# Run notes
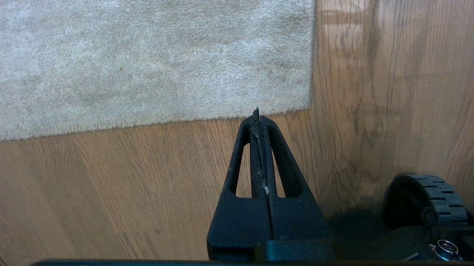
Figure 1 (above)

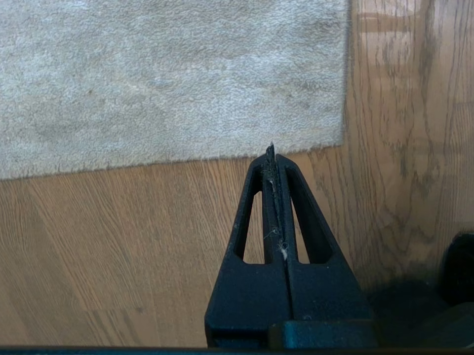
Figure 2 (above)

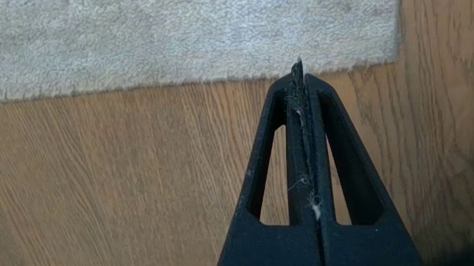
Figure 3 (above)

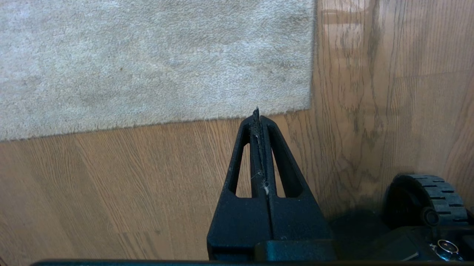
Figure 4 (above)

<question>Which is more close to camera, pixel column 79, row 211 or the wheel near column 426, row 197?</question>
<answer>The wheel near column 426, row 197.</answer>
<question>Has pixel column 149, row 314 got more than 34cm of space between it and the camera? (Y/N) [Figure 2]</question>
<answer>Y.</answer>
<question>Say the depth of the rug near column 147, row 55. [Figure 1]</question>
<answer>About 41.8cm.</answer>
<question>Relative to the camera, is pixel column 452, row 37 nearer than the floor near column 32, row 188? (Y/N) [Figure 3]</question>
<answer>Y.</answer>
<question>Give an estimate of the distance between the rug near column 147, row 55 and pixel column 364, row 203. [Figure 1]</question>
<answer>About 55.2cm.</answer>
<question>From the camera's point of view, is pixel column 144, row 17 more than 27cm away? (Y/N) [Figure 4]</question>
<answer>Y.</answer>
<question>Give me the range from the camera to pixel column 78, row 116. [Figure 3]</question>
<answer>About 50.6cm.</answer>
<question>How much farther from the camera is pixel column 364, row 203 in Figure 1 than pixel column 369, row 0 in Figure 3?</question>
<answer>13.9cm.</answer>
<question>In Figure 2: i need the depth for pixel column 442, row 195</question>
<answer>About 47.8cm.</answer>
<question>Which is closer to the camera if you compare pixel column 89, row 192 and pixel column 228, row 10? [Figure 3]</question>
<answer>Pixel column 228, row 10.</answer>
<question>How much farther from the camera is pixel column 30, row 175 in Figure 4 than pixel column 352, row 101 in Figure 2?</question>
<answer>12.4cm.</answer>
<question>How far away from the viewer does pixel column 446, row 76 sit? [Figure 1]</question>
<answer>About 42.3cm.</answer>
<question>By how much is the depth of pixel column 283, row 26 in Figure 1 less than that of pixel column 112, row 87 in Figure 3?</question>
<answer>8.8cm.</answer>
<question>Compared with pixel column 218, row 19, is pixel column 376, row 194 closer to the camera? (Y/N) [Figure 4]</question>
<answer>N.</answer>
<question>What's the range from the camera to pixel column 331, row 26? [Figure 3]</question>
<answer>About 41.6cm.</answer>
